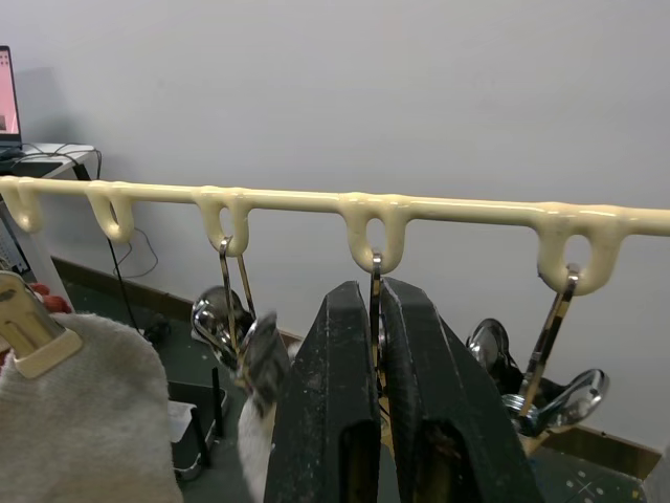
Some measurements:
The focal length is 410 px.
Which of these is closer to the viewer: point (266, 204) or point (563, 234)? point (563, 234)
Along the viewing direction, how far away is point (152, 359)? I need it in centimeters. Just the number. 21.2
Which has the larger distance to the camera, point (399, 202) or point (388, 337)? point (399, 202)
